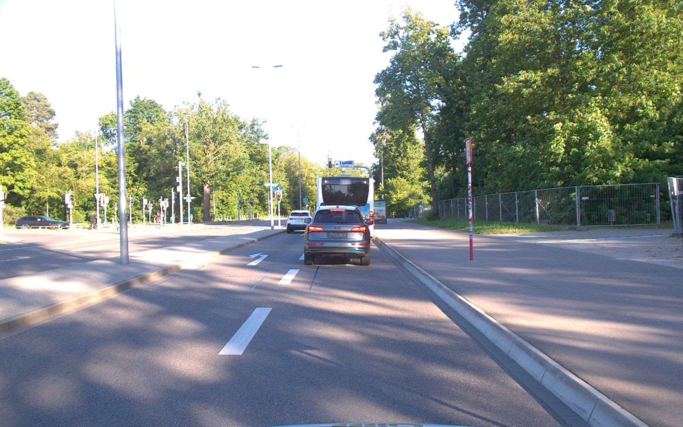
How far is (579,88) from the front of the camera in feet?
125

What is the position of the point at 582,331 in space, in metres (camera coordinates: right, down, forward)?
(2.64, 1.29, 6.44)

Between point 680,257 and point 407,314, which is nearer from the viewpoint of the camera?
point 407,314

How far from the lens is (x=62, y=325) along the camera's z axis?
304 inches

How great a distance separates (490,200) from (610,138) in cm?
1432

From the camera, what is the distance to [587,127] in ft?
98.6

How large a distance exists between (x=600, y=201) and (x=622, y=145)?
3.28 metres

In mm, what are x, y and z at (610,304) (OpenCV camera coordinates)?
(3642, 1243, 7943)

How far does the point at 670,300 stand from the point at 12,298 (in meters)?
9.84

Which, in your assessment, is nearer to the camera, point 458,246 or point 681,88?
point 458,246

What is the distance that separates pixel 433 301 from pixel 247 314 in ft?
10.7

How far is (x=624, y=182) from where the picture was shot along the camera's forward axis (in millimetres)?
28199

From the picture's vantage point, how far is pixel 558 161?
30.4 meters

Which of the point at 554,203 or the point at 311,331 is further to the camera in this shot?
the point at 554,203

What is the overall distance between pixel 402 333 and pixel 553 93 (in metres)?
29.6

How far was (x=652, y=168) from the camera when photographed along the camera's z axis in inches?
1057

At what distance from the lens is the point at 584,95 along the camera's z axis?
35095 mm

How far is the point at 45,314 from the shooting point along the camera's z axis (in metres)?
7.99

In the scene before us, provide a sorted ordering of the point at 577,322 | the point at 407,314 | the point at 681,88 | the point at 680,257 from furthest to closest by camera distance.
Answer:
the point at 681,88 → the point at 680,257 → the point at 407,314 → the point at 577,322

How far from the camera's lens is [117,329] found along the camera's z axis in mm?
7432

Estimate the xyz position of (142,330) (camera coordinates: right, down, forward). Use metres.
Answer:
(-2.60, 1.46, 7.31)

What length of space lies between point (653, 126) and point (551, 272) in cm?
2271

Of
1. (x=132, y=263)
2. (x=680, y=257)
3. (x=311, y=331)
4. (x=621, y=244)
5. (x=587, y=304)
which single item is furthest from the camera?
(x=621, y=244)
